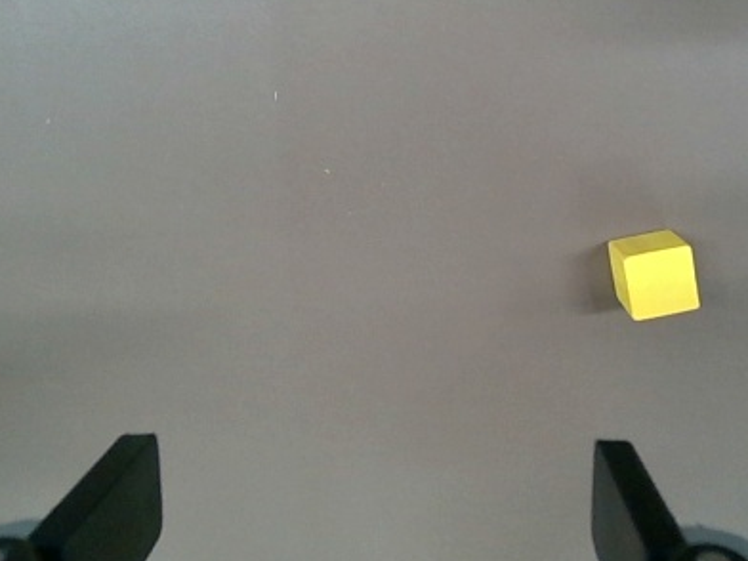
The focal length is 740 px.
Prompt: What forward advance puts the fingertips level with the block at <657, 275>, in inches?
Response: 14.2

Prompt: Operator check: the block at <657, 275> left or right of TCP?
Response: right

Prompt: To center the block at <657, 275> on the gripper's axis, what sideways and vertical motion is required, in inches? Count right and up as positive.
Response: (6.9, -1.7)

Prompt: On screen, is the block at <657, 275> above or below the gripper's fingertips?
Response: above

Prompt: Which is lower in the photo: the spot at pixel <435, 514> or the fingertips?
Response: the spot at pixel <435, 514>

